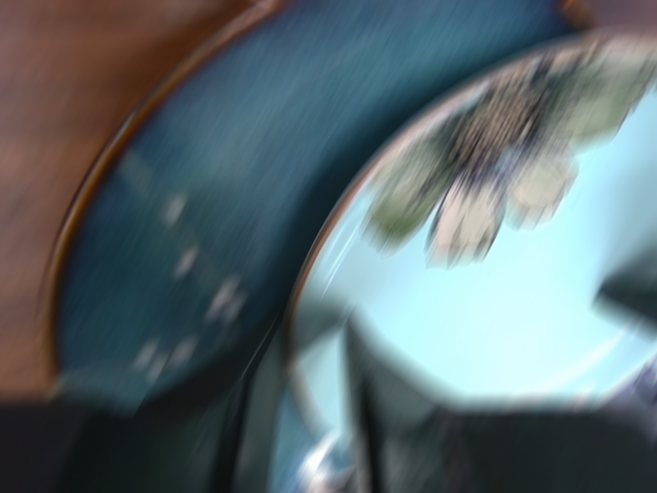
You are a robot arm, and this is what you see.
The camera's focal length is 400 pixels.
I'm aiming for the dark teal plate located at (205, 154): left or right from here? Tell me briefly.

Left, that's it.

